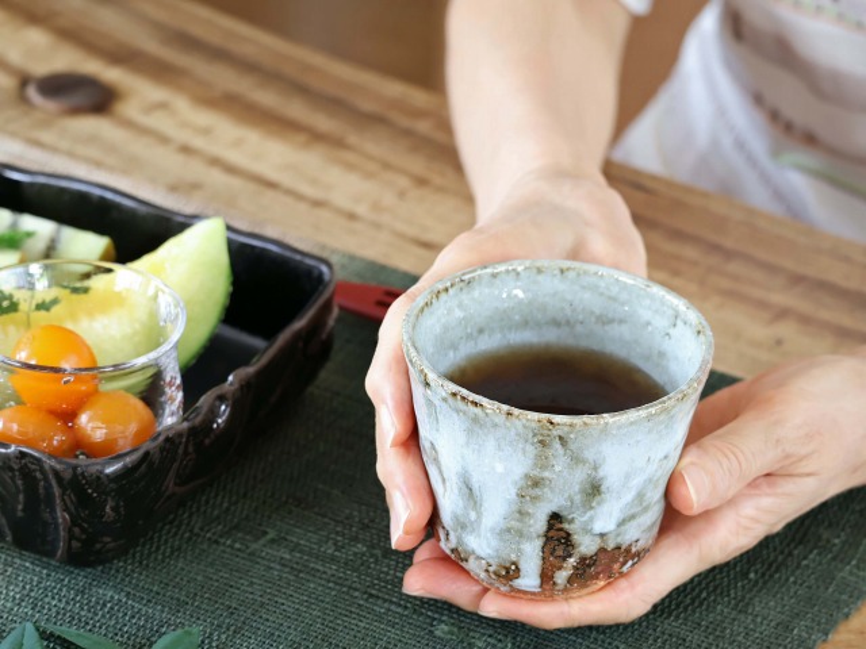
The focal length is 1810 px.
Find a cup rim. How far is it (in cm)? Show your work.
Location: (579, 268)
Endpoints: (403, 325), (712, 354)
Size in pixels = sqrt((712 - 403)^2 + (354 - 325)^2) = 310 px
Physical size: about 8.9 cm
Distance from the camera = focal length * physical size / size in pixels = 1810 * 8.9 / 310 = 52.0 cm
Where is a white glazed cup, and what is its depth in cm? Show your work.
Location: (550, 461)
Endpoints: (539, 596), (563, 261)
Size in pixels = sqrt((563 - 539)^2 + (596 - 261)^2) = 336 px
Physical size: about 9.8 cm
Distance from the camera = focal length * physical size / size in pixels = 1810 * 9.8 / 336 = 52.8 cm
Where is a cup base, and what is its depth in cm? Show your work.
Location: (552, 569)
Endpoints: (441, 545), (628, 569)
Size in pixels = sqrt((628 - 441)^2 + (569 - 545)^2) = 189 px
Physical size: about 5.6 cm
Distance from the camera = focal length * physical size / size in pixels = 1810 * 5.6 / 189 = 53.6 cm
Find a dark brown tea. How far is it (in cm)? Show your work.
Location: (559, 380)
Endpoints: (453, 372), (665, 391)
Size in pixels = sqrt((665 - 453)^2 + (391 - 372)^2) = 213 px
Physical size: about 6.6 cm
Distance from the camera = focal length * physical size / size in pixels = 1810 * 6.6 / 213 = 56.1 cm
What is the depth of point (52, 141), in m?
0.83
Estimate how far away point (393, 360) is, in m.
0.55
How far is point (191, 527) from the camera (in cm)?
60.3
